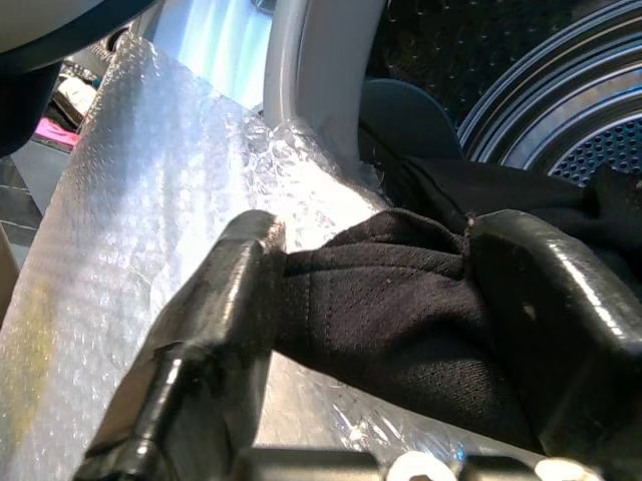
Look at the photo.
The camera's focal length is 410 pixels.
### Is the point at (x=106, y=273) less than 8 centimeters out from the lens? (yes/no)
no

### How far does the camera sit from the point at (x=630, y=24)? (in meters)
0.495 meters

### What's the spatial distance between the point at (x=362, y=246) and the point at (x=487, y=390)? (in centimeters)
4.1 centimeters

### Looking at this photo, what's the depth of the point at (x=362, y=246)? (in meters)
0.099 meters

